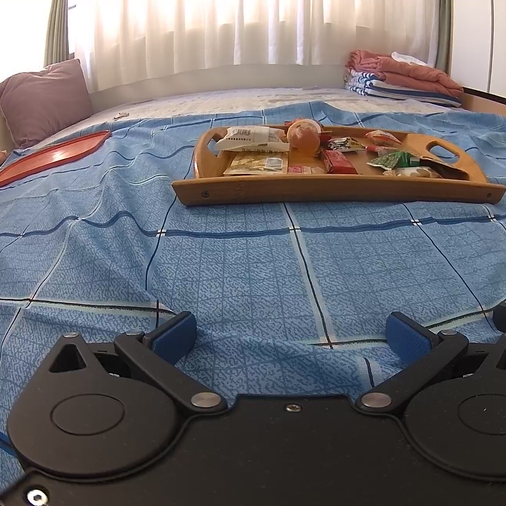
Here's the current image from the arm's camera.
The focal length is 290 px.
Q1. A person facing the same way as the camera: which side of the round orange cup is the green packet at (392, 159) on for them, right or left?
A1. right

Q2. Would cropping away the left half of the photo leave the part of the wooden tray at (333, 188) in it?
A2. yes

